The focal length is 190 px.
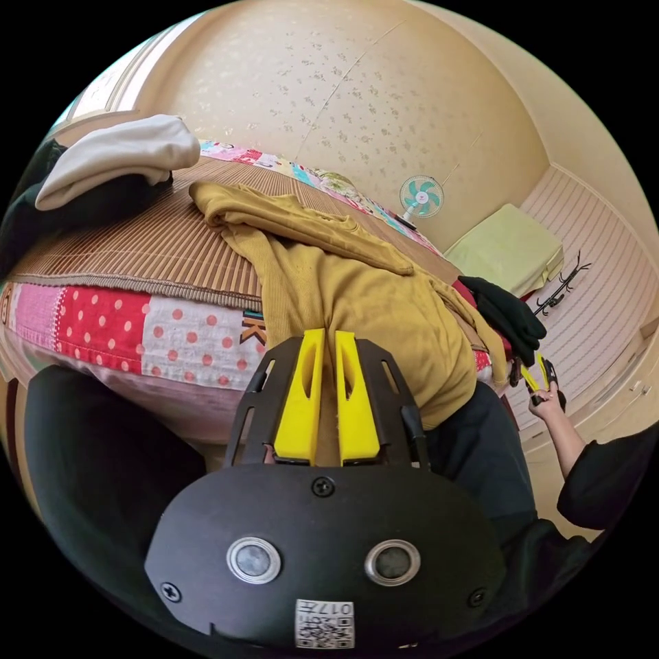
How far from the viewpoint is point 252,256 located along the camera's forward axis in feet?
0.733

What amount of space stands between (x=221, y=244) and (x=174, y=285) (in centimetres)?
10.9

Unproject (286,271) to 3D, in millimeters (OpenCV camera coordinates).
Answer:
(-58, -80, 230)

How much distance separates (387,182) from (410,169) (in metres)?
0.318

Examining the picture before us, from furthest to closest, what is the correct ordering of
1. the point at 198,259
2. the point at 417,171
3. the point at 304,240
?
the point at 417,171 > the point at 304,240 > the point at 198,259

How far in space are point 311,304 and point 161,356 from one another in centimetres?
16.5

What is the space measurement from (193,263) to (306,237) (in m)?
0.181

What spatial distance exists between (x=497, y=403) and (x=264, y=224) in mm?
635

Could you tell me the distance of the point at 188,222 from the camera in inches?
8.90

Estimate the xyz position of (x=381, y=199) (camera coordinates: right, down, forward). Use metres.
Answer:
(0.530, -1.503, 1.793)

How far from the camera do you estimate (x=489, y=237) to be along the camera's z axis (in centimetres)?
197.9

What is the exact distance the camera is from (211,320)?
169mm

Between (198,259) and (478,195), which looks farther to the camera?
(478,195)

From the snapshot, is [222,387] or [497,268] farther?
[497,268]

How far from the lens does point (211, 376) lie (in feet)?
0.542

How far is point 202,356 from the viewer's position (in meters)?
0.161

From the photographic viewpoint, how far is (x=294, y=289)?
217 millimetres

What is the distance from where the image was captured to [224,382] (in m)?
0.171

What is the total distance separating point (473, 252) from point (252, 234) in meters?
3.073

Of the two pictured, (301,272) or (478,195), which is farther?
(478,195)

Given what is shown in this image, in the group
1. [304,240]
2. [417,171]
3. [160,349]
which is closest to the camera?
[160,349]

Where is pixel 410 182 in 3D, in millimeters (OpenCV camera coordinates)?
(766, -1514, 1465)

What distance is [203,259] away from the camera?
0.195m
